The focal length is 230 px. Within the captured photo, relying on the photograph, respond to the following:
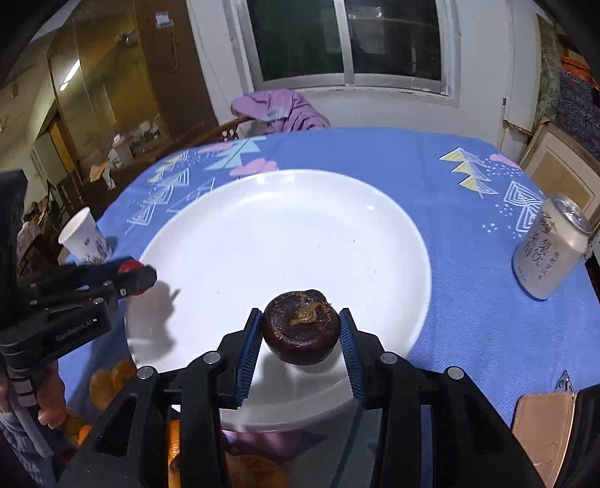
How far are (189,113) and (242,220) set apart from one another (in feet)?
3.82

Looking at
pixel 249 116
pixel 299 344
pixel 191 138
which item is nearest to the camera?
pixel 299 344

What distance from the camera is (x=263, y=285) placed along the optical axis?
19.2cm

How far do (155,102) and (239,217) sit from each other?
1053 mm

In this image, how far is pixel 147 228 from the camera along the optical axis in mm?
301

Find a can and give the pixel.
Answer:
(551, 246)

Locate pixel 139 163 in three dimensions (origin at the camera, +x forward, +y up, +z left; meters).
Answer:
(0.857, 0.451, 0.794)

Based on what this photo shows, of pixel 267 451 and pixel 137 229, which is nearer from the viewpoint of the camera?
pixel 267 451

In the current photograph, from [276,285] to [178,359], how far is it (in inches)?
4.02

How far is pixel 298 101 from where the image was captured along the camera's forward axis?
0.81 metres

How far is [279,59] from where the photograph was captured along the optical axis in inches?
38.65

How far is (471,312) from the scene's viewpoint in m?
0.15

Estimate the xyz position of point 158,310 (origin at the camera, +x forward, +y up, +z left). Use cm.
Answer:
(17.6, -4.9, 13.0)

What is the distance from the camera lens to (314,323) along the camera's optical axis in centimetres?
10.9

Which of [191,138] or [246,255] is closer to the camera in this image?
[246,255]

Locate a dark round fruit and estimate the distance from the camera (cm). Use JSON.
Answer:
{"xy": [300, 326], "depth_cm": 10.8}

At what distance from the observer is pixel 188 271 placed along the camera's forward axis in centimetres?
21.2

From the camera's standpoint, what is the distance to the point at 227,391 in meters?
0.07

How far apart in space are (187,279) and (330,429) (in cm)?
18.1
